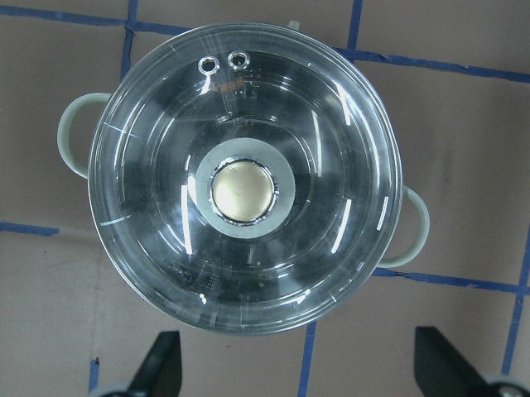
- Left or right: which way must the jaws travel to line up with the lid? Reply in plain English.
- Pretty sure it's left.
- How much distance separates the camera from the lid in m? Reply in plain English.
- I'd say 0.237 m.
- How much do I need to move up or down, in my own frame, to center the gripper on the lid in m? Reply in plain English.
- A correction of 0.067 m up.
